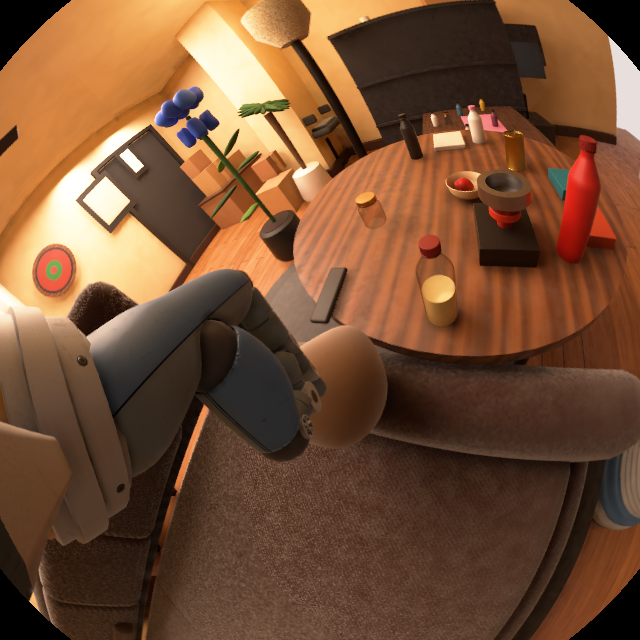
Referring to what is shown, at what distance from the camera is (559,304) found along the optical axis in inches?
11.45

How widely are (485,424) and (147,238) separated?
13.604 ft

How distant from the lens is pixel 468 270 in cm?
42.9

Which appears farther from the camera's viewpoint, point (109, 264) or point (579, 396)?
point (109, 264)

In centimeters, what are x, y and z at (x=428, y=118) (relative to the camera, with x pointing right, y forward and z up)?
(97.7, 151.6, 181.5)

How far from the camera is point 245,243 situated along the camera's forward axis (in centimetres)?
295.1

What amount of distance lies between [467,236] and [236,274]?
52.5 cm

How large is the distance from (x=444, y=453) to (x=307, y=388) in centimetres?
42.4

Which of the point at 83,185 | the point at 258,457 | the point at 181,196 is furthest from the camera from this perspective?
the point at 181,196

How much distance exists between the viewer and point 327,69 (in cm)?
192.5

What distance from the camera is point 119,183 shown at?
2336mm

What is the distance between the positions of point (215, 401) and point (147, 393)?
0.05 meters

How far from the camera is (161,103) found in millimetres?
2430

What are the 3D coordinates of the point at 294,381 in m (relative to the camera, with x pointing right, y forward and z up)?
(-0.021, 0.194, -0.050)

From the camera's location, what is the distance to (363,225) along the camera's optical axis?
2.188ft

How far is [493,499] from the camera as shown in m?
0.31

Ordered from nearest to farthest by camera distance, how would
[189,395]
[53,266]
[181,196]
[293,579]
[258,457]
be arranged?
[189,395] → [293,579] → [258,457] → [53,266] → [181,196]

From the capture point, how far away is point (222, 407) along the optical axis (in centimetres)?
11.0

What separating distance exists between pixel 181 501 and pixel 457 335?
1.06 meters

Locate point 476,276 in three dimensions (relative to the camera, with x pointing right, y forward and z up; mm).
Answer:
(312, 413, 87)

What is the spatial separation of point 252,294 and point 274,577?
2.429 feet

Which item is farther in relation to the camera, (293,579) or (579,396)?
(293,579)
